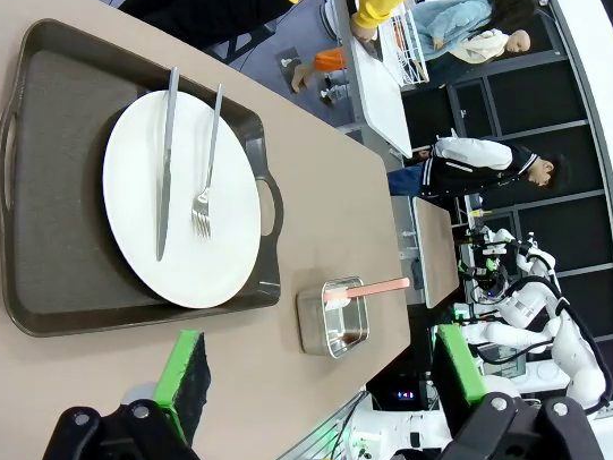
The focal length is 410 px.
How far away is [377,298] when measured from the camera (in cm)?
101.0

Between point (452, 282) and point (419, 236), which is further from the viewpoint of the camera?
point (452, 282)

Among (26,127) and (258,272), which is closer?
(26,127)

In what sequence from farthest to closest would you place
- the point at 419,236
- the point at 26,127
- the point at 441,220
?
the point at 441,220
the point at 419,236
the point at 26,127

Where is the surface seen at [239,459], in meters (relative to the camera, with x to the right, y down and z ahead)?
(-0.088, 0.297, 0.473)

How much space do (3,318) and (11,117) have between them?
17.3 cm

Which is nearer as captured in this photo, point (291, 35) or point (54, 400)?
point (54, 400)

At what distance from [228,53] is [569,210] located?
3403mm

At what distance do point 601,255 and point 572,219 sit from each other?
477 mm

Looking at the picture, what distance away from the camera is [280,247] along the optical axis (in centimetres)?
65.7

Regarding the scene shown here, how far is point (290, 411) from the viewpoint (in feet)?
1.947

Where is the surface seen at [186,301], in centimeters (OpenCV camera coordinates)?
(-13.0, 7.8, 42.8)

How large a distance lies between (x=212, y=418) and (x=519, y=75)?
424.2cm

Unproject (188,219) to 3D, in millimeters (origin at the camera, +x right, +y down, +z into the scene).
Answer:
(-136, -12, 463)

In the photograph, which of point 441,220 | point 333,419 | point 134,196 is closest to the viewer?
point 134,196

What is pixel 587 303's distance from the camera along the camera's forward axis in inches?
134.51

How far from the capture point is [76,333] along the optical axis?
0.297 metres

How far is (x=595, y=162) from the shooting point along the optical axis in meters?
3.255

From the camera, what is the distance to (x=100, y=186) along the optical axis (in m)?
0.374

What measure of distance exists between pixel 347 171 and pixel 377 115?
19.16 inches

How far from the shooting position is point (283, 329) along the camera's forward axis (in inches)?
24.45

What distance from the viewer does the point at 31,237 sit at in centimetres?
29.8

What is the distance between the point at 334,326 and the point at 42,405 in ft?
1.856
